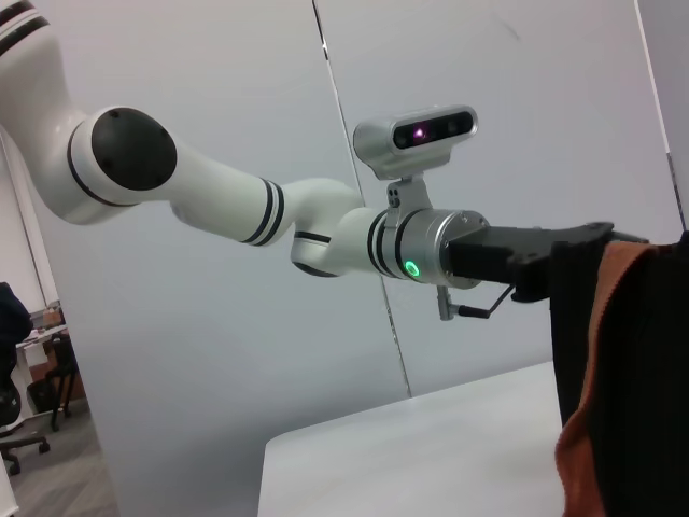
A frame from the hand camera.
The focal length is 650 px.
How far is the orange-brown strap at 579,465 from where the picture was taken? 14.3 inches
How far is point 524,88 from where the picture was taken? 33.2 inches
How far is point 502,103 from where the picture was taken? 33.1 inches
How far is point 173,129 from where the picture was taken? 32.1 inches
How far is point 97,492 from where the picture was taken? 107.6 inches
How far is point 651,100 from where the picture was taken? 33.7 inches
